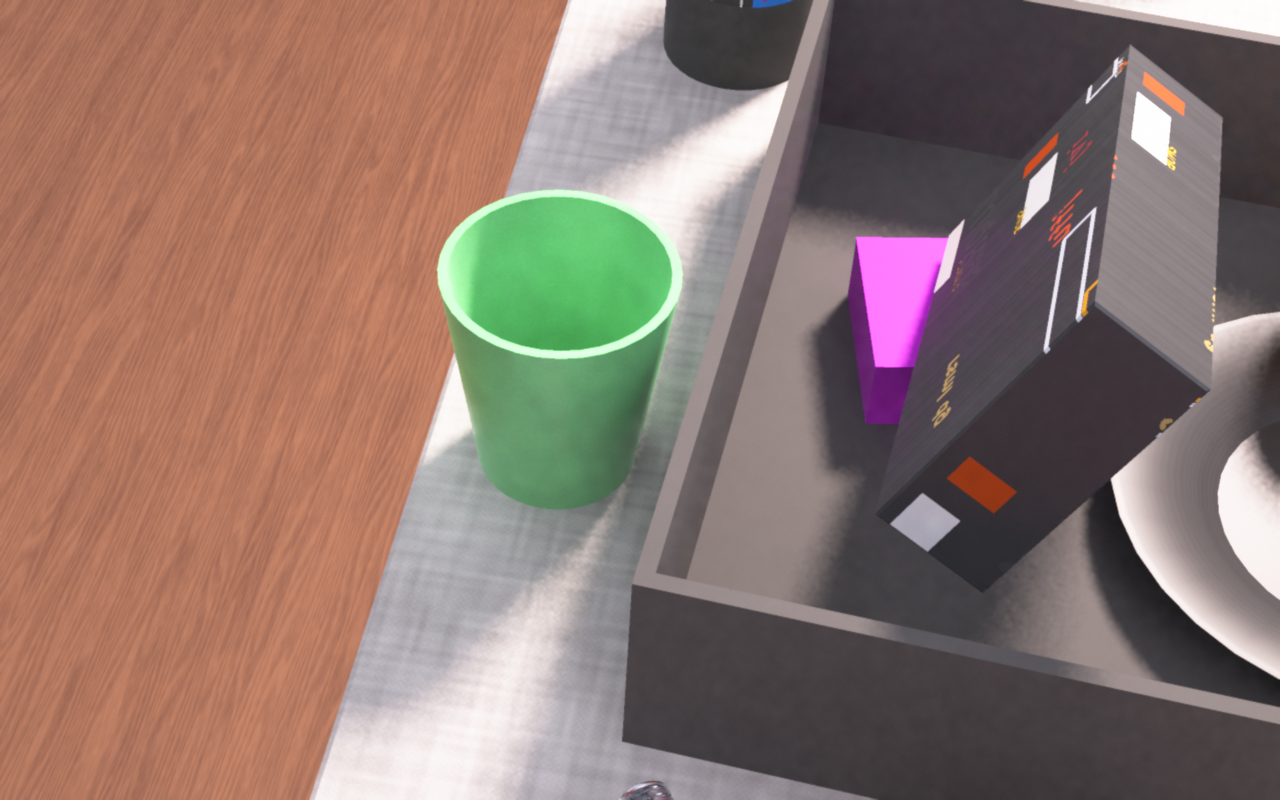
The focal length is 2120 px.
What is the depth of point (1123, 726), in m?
0.56
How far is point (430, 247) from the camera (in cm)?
206.7
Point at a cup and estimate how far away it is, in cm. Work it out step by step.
Pixel: (558, 301)
Opposite edges: (540, 191), (610, 493)
Span in the image = √((610 - 540)² + (493 - 191)²) = 310 px
True span ≈ 10.0 cm
Depth = focal length × true span / span in the image = 2120 × 10.0 / 310 = 68.4 cm
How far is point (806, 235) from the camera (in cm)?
77.4
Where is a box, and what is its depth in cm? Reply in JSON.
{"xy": [1062, 325], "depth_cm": 54.7}
